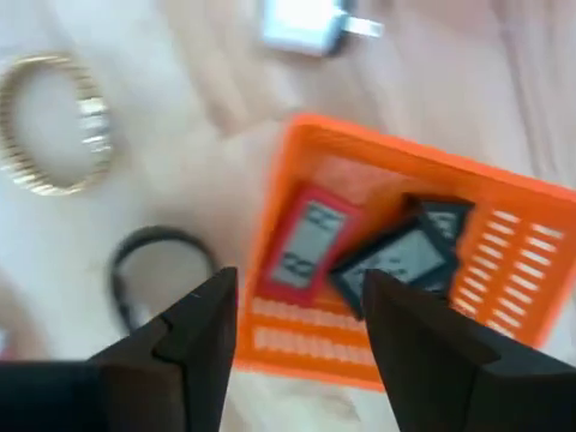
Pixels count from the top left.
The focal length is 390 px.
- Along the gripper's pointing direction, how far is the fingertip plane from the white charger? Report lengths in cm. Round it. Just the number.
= 8
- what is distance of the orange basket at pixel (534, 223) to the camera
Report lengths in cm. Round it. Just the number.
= 20
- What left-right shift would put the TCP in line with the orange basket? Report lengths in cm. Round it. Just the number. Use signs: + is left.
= -13
